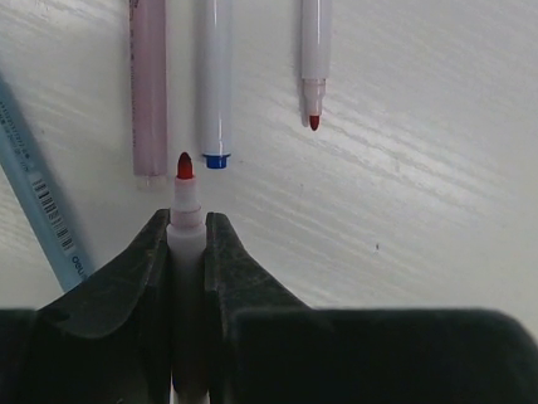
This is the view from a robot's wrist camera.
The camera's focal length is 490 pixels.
Query: you're the gripper. is the blue cap at (x=215, y=162) less than 1 centimetre from your fingertips?
Result: nope
Query: Give the along-axis distance from the fingertip plane to the blue pen at (x=0, y=118). I need it in cm. Reply in plain English.
Result: About 2.2 centimetres.
Query: how far sideways is the blue pen at (x=0, y=118) from the tool tip
I need it in cm. Reply in plain English.
Result: 5.8 centimetres to the left, roughly.
